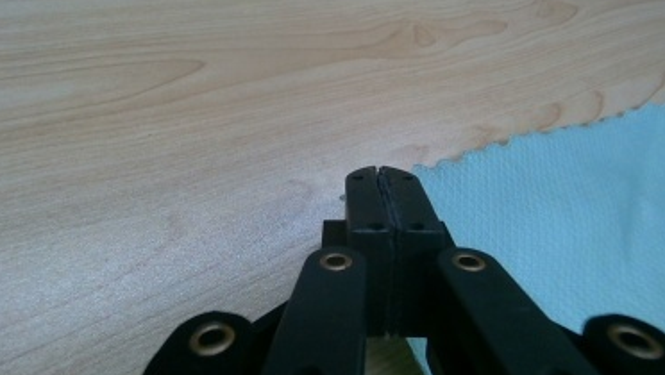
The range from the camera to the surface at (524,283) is 12.5 cm.
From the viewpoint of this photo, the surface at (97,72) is 13.6 cm away.
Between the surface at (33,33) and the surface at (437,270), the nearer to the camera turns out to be the surface at (437,270).
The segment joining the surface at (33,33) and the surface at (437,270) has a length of 15.9 cm.
